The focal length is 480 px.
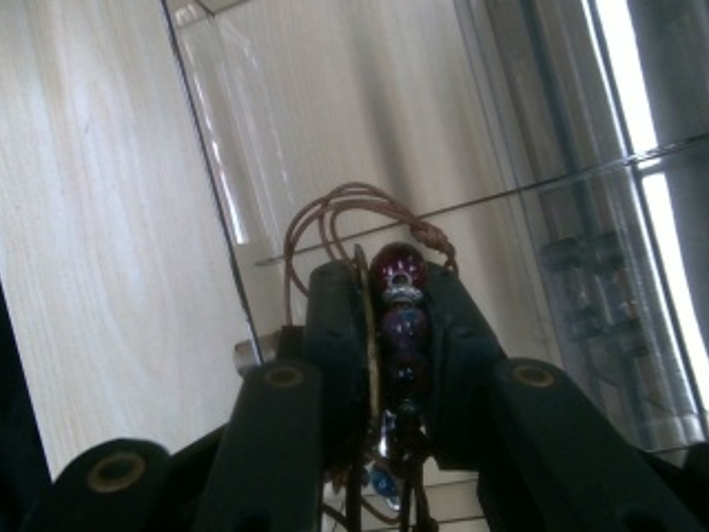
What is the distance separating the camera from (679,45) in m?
0.181

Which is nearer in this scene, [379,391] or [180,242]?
[379,391]

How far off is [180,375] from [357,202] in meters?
0.108

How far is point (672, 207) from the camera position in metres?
0.187

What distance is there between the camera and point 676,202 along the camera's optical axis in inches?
7.35

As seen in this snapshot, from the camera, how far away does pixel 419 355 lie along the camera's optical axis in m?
0.089

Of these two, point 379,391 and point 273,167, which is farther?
point 273,167

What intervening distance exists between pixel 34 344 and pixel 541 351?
0.724ft

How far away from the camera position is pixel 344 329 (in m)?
0.083

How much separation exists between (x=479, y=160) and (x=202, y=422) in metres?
0.161

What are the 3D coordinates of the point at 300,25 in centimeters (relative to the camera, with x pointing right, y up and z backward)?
(-2.2, 9.7, -19.2)

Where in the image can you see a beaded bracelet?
[404, 322]

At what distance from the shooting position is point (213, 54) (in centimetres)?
19.5

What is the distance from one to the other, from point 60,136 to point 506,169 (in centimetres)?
18.8

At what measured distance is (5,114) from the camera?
8.02 inches

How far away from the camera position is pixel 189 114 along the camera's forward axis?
0.650 feet

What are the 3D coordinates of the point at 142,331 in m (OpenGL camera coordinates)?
(-0.093, -0.029, -0.207)

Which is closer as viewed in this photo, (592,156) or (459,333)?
(459,333)
